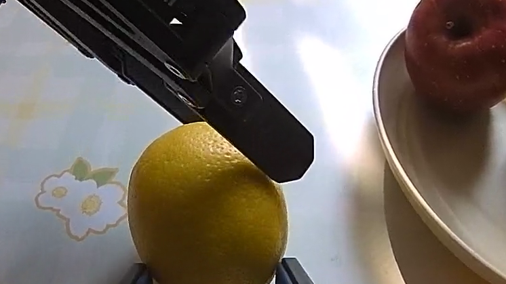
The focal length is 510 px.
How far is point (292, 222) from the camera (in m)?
0.204
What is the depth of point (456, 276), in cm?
18.1
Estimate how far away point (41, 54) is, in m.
0.292
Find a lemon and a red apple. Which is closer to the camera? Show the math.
Lemon: pixel (205, 212), depth ≈ 13.0 cm
Red apple: pixel (465, 41), depth ≈ 19.8 cm
Compare the depths: 13.0 < 19.8
Answer: lemon
